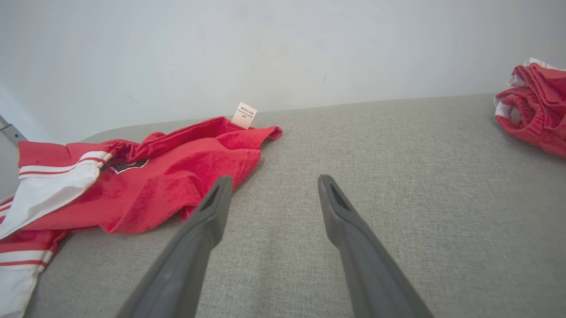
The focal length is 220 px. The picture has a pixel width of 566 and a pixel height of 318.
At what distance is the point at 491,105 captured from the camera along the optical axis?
0.270 m

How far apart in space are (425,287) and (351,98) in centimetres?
42.7

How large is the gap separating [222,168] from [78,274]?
0.151 meters

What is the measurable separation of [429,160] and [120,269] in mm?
286

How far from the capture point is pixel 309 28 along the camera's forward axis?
1.392 ft

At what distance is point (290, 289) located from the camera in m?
0.140

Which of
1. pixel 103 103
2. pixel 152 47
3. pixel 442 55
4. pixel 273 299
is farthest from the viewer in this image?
pixel 103 103

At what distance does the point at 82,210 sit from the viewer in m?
0.191

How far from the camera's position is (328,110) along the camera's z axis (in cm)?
34.2

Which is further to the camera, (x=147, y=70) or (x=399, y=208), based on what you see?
(x=147, y=70)

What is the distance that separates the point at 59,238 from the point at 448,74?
0.635 metres

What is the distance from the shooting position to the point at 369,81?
460 millimetres

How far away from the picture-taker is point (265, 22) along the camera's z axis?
433 millimetres

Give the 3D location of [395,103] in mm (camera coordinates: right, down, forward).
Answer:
(168, -81, 322)

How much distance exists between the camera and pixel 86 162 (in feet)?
0.733

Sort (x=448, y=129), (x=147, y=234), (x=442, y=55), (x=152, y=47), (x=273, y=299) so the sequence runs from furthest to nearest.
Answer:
(x=152, y=47) → (x=442, y=55) → (x=448, y=129) → (x=147, y=234) → (x=273, y=299)

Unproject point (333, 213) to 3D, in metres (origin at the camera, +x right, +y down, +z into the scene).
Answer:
(0.019, 0.022, 0.084)

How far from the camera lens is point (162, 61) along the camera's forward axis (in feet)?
1.724

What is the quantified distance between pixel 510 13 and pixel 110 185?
636 millimetres

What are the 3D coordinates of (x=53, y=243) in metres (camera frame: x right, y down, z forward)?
(-0.220, 0.082, 0.197)

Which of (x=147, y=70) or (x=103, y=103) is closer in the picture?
(x=147, y=70)

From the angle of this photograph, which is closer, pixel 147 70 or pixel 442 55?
pixel 442 55

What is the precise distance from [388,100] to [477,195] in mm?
206
